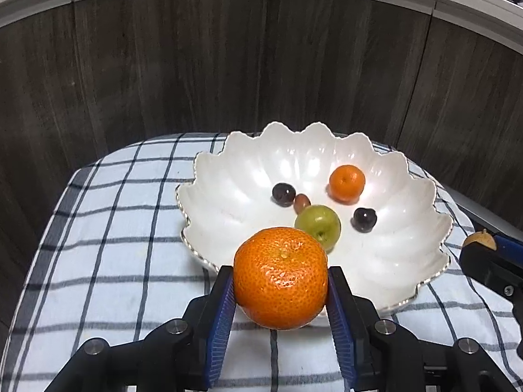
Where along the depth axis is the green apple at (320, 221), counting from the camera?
roughly 273 mm

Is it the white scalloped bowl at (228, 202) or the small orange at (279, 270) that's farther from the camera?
the white scalloped bowl

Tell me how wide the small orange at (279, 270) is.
roughly 37 mm

